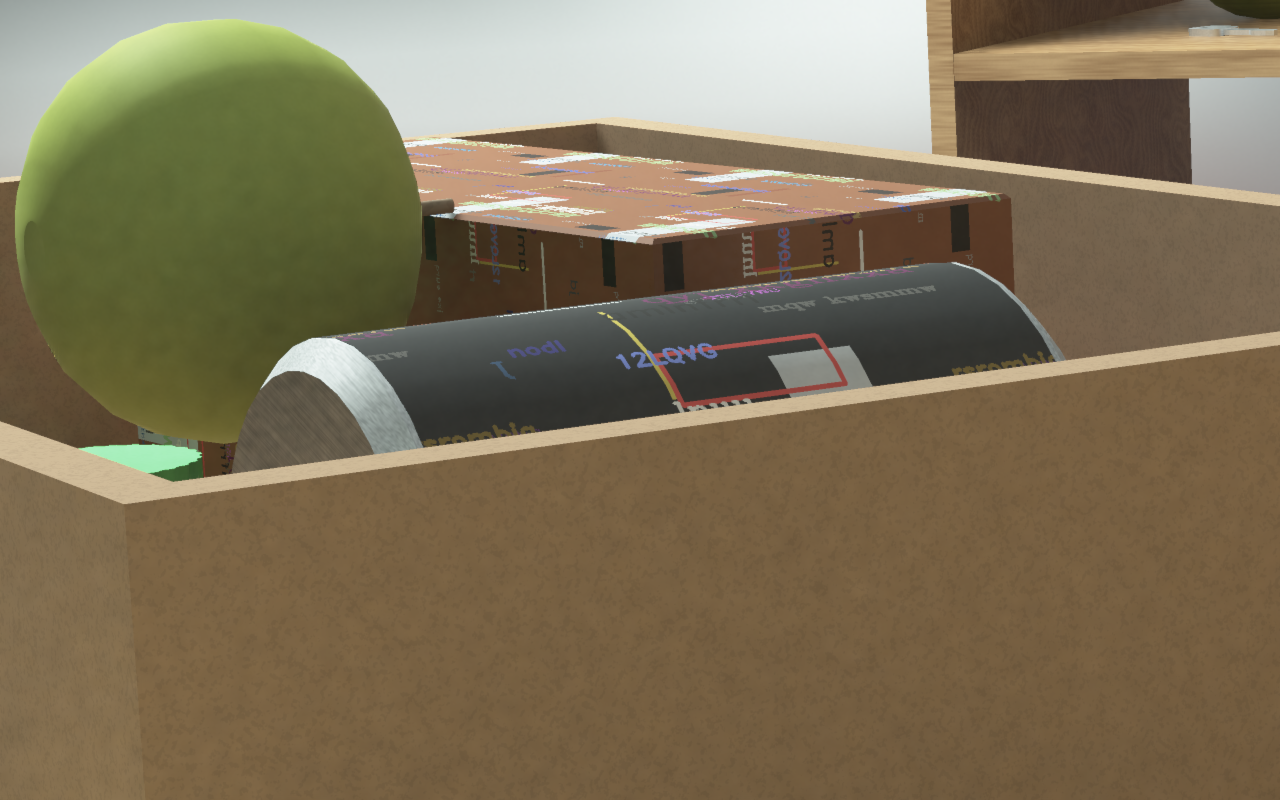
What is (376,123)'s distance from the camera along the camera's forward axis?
2.237 feet

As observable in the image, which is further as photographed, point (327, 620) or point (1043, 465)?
point (1043, 465)

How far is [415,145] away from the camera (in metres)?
0.839

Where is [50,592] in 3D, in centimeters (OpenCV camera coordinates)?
(-7.0, 2.3, 50.2)

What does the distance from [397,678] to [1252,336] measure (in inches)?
5.18

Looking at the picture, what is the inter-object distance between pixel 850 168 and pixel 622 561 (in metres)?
0.324

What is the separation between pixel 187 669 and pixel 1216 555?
0.466ft

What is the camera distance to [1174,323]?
0.730m

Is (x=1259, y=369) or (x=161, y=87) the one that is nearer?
(x=1259, y=369)

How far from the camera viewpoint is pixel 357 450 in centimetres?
57.1

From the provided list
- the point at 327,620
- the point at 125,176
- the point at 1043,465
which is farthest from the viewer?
the point at 125,176

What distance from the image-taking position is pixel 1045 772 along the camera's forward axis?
53.9cm

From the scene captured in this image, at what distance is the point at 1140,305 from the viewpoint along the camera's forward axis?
0.738 meters

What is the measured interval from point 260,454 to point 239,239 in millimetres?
69

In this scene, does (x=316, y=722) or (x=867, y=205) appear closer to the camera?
(x=316, y=722)

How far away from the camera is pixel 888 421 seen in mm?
522

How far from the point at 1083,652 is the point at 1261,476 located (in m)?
0.034

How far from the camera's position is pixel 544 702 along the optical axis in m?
0.504

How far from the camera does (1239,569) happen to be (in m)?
0.549

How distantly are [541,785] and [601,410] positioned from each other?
85mm

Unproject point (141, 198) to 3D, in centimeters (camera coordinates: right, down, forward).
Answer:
(-7.8, -3.1, 66.3)

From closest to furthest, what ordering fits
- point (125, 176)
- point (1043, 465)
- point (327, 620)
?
point (327, 620), point (1043, 465), point (125, 176)

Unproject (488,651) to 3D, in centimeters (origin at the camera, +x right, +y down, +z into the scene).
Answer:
(-1.8, 3.0, 50.0)
